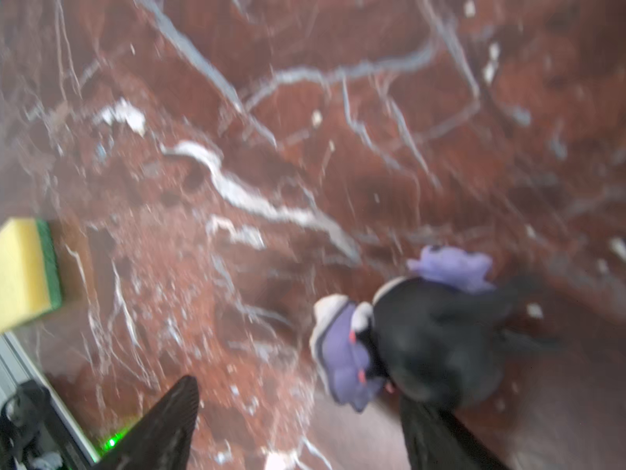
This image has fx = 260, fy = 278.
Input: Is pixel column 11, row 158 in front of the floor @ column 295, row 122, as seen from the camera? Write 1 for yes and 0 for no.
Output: 0
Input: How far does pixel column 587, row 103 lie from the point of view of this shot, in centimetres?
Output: 8.1 centimetres
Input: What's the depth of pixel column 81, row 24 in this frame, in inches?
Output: 6.8 inches
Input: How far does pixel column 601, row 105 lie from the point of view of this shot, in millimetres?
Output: 80 millimetres
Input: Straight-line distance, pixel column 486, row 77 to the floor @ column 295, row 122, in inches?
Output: 2.7 inches
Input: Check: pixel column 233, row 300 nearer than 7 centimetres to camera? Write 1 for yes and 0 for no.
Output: 0
